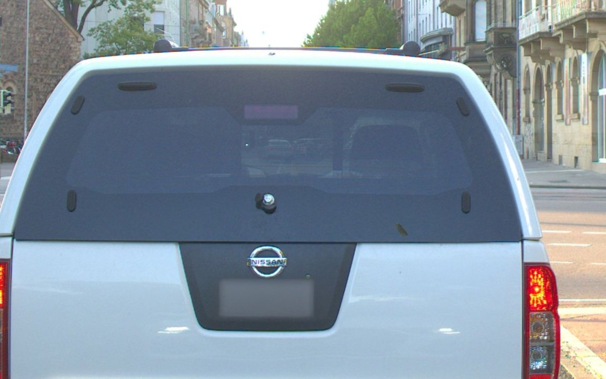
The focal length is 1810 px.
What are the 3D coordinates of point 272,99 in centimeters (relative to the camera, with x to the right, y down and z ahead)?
(-9, -27, 545)

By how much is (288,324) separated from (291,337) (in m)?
0.04

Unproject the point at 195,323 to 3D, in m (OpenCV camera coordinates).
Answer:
(-0.31, 0.39, 5.28)

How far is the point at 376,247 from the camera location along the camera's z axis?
5.31m

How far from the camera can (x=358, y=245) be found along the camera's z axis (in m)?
5.32

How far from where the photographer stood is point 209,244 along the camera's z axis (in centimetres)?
531

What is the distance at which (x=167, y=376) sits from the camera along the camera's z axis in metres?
5.28

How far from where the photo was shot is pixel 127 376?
530cm

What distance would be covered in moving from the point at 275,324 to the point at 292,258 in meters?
0.20

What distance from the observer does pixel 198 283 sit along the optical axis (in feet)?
17.4

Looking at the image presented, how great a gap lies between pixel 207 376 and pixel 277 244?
428 millimetres

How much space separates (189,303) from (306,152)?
46.0 inches

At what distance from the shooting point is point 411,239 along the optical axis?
533cm

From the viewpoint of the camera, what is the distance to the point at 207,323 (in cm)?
526

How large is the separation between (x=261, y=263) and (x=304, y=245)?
6.0 inches

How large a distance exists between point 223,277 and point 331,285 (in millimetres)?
314

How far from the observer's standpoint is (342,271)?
17.3 ft

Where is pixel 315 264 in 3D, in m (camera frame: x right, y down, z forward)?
(0.04, 0.22, 5.27)
